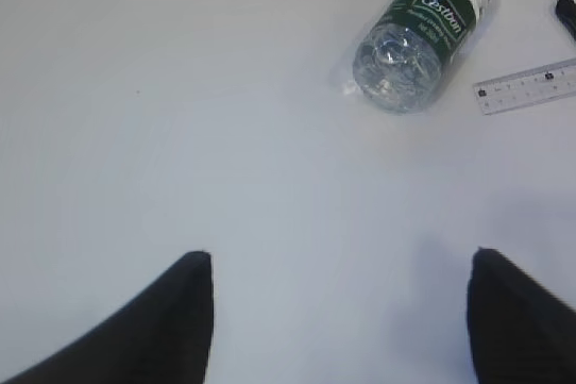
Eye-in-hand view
Does the hand have to go higher or lower in its camera image to point at the black pen at (569,13)? Return JSON.
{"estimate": "up"}
Which way and how far, horizontally and vertically, to line the fingers up with the bottle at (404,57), in cm? Return JSON. Count right and up as positive.
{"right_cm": 4.6, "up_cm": 0.4}
Sideways adjustment for the black pen at (569,13), in cm? Return JSON. Count right as positive.
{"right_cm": 18.6}
Would moving the gripper 18 centimeters in its pointing direction leave it still before the bottle? Return JSON.
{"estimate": true}
